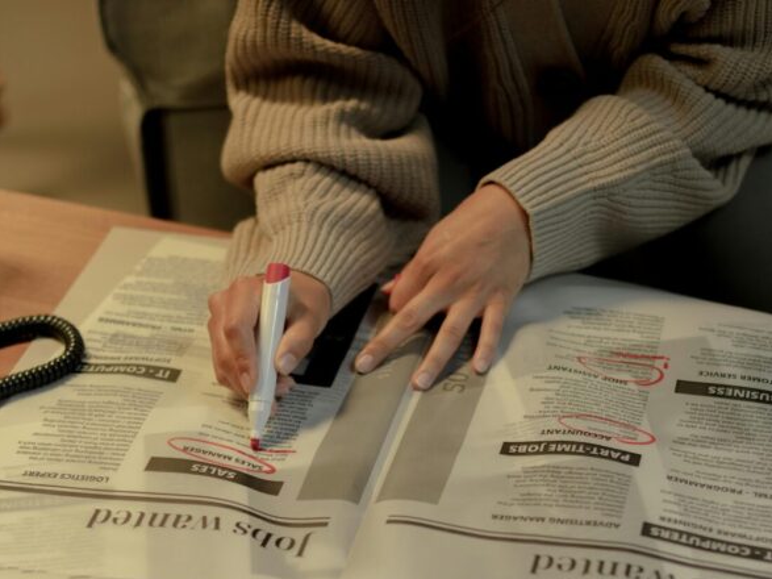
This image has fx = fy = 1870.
Q1. The highlighter marker seen at 267,348 is how far from the coiled phone cord seen at 1,384?
A1. 16.0 centimeters

Q2. How far back from the lens is the coiled phone cord?
A2. 111.2 centimeters

